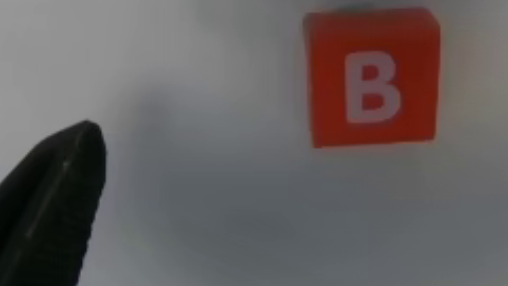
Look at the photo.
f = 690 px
A gripper closing on the block at <371, 47> needs an opening of about 1.1 inches.
Relative to the camera, the block at <371, 47> sits at a depth of 6.0 inches.
